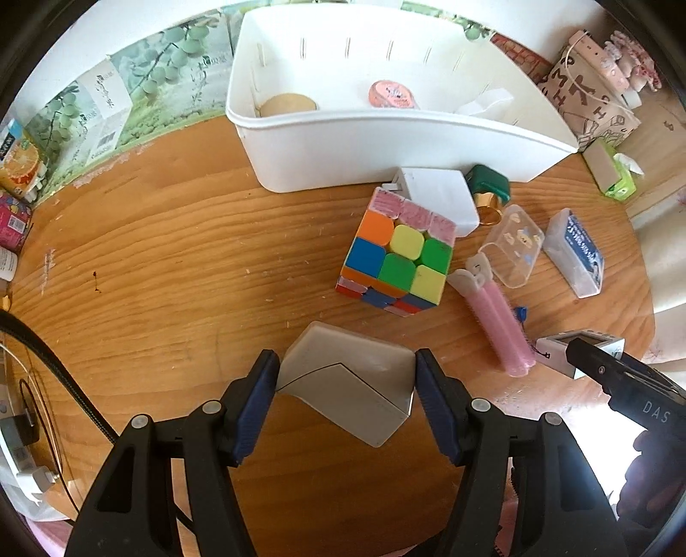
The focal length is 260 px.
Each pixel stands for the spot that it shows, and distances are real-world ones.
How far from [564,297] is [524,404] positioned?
0.126 metres

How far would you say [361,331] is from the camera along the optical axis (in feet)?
0.587

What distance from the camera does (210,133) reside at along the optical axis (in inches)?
8.07

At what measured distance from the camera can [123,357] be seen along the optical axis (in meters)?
0.150

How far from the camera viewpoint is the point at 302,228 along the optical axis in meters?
0.191

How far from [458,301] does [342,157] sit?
0.137 meters

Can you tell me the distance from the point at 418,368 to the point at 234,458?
7.8 centimetres

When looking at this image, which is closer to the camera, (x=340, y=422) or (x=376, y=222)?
(x=340, y=422)

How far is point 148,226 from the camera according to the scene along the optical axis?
177 mm

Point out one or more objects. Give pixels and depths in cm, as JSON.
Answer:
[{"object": "grey box", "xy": [350, 384], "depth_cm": 9.9}, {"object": "wooden counter", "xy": [172, 266], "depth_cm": 17.3}]

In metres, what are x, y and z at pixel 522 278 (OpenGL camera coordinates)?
(0.146, 0.007, -0.179)

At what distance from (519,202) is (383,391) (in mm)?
256

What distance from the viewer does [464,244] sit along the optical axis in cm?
20.6

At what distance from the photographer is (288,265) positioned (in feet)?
0.602

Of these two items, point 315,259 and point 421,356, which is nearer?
point 421,356

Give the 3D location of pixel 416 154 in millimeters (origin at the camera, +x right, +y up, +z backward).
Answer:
(53, 96, -169)

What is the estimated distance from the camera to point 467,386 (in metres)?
0.178

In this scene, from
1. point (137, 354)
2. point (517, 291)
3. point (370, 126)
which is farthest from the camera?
point (517, 291)
